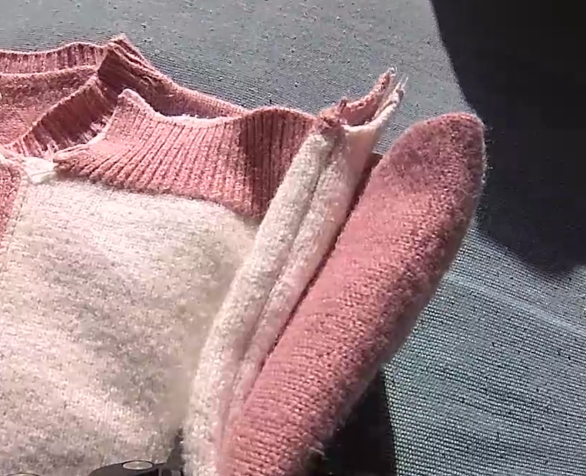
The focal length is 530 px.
Question: Which lies at a shorter distance from the camera: the sweater @ (77, 297) or the spot at pixel (293, 447)?
Answer: The spot at pixel (293, 447)

Question: Can you estimate how far the spot at pixel (293, 447) is from the sweater @ (77, 297)? Use inches. Round it.
Answer: 3 inches

Question: Of the spot at pixel (410, 377) and the spot at pixel (327, 356), which is a longer way from the camera?
Answer: The spot at pixel (410, 377)

Question: Looking at this photo, what's the depth of the spot at pixel (513, 336)? Use inches. Round it.
Answer: 8 inches

Question: Checking: how far is the spot at pixel (365, 431) from my camera right now? Use inches. Round it.
Answer: 6 inches

